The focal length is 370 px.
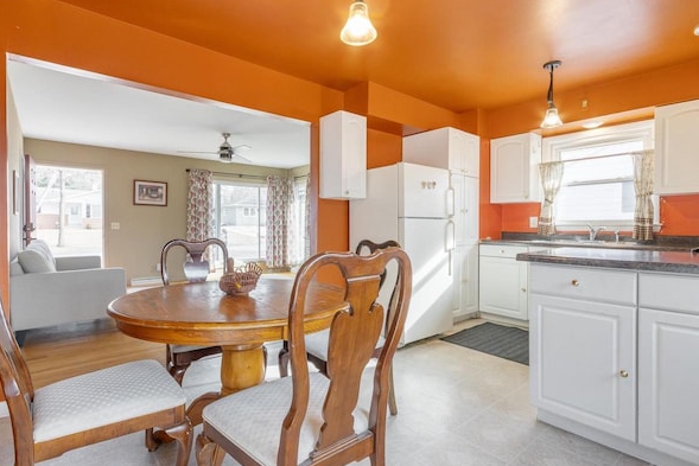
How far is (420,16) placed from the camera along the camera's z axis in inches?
95.4

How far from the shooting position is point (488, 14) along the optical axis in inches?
96.0

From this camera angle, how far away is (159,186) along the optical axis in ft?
21.8

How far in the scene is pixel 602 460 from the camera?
1668 millimetres

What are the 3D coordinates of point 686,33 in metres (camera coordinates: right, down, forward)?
(2.38, -1.41, 2.72)

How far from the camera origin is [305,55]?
2.90 metres

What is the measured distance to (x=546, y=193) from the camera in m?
4.17

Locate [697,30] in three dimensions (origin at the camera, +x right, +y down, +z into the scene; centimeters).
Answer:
(240, -140, 265)

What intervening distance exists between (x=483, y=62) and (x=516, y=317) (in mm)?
2480

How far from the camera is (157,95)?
12.3ft

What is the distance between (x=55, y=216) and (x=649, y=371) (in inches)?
308

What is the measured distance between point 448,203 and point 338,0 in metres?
1.98

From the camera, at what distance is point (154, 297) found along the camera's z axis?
1594 millimetres

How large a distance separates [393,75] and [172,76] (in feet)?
5.97

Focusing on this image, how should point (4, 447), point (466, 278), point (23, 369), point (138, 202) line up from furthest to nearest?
point (138, 202) → point (466, 278) → point (4, 447) → point (23, 369)

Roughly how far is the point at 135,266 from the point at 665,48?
7383 mm

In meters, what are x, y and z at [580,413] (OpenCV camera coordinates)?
(1.11, 0.87, 1.78)

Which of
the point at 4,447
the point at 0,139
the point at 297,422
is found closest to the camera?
the point at 297,422

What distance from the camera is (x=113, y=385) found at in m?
1.24

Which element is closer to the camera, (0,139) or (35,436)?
(35,436)

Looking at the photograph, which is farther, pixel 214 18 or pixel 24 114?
pixel 24 114

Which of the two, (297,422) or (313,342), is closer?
(297,422)

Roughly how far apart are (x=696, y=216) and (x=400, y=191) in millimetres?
2616
